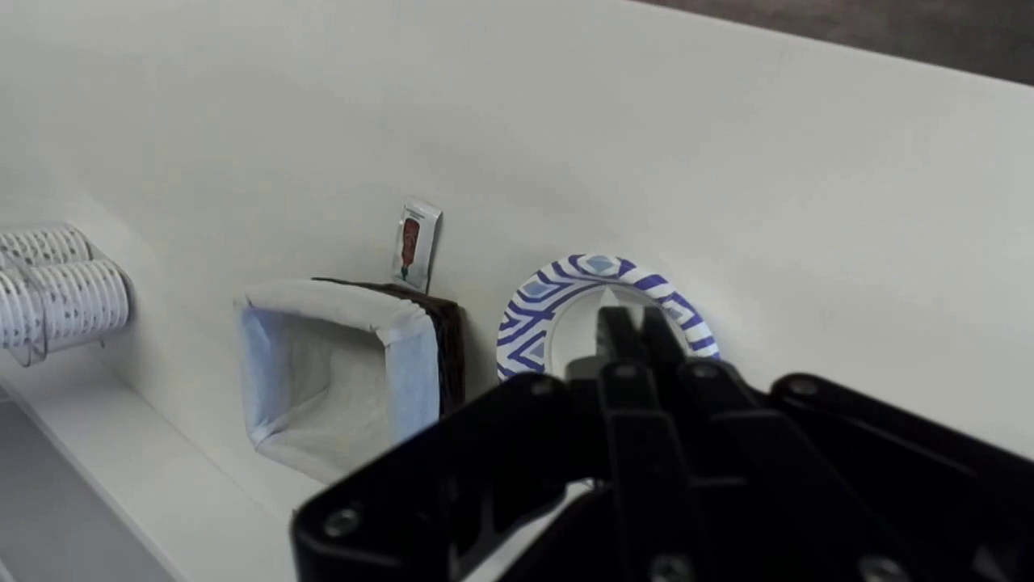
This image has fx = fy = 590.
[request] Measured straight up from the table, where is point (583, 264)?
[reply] About 1.5 inches
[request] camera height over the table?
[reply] About 13.4 inches
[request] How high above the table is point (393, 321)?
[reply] About 3.2 inches
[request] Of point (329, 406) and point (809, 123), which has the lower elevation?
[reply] Point (809, 123)
